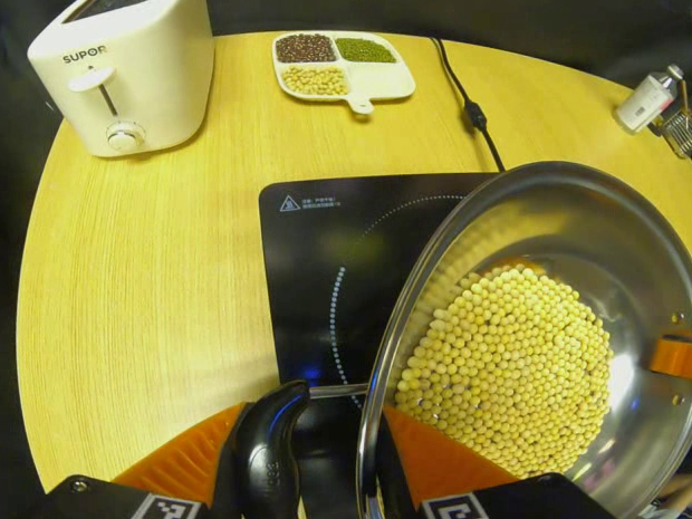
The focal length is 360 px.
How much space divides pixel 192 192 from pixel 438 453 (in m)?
0.282

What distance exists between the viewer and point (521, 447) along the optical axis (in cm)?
18.9

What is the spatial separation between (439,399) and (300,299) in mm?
110

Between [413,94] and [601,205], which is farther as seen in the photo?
[413,94]

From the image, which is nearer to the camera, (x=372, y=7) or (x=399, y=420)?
(x=399, y=420)

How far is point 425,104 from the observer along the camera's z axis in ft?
1.216

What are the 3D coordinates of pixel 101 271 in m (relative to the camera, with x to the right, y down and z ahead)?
(-0.200, 0.012, 0.243)

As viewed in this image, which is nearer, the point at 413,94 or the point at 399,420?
the point at 399,420

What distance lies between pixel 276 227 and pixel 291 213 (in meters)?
0.015

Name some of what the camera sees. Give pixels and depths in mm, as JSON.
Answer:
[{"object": "black induction cooktop", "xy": [334, 277], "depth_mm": 223}, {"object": "black side handle", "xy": [272, 465], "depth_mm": 103}]

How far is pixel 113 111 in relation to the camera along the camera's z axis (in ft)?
0.683

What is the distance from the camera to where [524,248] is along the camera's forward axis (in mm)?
212

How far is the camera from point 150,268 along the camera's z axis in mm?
252

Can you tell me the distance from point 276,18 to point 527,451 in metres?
0.614

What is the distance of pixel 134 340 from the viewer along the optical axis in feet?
0.751

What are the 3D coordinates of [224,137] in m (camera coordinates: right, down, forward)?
(-0.114, -0.133, 0.310)

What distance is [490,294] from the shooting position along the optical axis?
0.722 ft

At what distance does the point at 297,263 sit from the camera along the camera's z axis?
222 millimetres
